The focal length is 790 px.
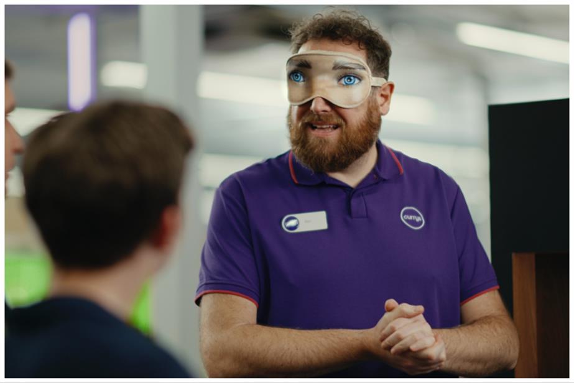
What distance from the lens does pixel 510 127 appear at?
2.41 metres

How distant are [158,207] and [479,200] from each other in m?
12.3

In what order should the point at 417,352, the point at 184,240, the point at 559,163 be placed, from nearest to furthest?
the point at 417,352 < the point at 559,163 < the point at 184,240

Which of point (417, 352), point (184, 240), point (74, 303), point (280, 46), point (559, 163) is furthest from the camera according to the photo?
point (280, 46)

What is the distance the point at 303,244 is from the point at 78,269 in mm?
1051

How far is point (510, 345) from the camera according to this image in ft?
7.11

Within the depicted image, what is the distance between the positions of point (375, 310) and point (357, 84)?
2.18 feet

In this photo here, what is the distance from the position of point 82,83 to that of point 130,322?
3856 millimetres

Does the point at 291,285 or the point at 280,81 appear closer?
the point at 291,285

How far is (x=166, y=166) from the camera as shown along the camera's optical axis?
3.82 ft

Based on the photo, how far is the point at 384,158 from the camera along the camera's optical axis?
7.78 feet

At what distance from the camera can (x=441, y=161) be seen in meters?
13.2

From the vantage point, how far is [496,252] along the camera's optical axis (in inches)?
95.0

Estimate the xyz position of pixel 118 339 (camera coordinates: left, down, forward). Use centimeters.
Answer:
(22, 19, 104)

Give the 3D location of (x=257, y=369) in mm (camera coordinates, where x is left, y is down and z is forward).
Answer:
(74, 452, 2018)

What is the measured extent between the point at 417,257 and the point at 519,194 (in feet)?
1.44

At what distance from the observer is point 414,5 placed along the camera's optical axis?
7.18m

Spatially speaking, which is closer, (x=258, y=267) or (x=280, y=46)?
(x=258, y=267)

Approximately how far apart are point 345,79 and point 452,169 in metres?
10.7

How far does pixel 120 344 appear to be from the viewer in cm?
104

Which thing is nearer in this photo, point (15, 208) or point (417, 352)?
point (417, 352)

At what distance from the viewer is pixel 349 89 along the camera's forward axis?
2.31 meters

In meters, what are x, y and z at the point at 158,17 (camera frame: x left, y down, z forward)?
(0.68, -0.91, 4.17)
